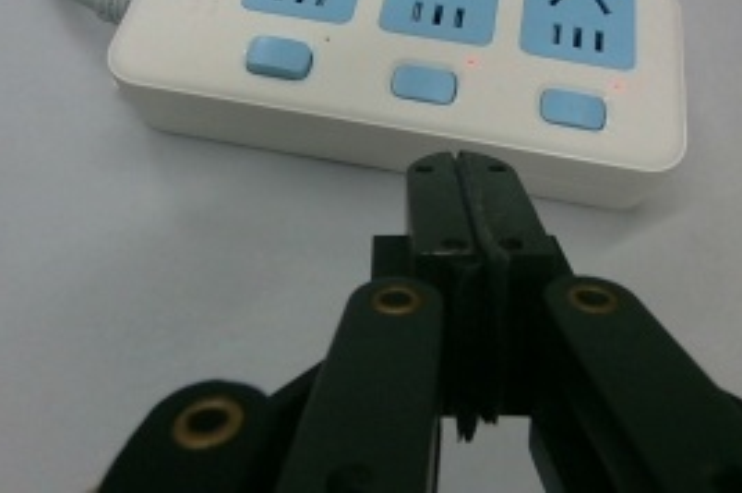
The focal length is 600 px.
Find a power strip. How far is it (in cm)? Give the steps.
Location: (328, 42)
Edges: (130, 10), (681, 102)
Size in pixels = sqrt((681 - 130)^2 + (102 - 10)^2) = 559 px
Actual size ≈ 16.3 cm
Distance from the camera = focal length * actual size / size in pixels = 600 * 16.3 / 559 = 17.5 cm
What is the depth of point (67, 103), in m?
0.195
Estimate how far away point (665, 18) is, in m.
0.183
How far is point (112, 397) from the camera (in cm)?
15.6
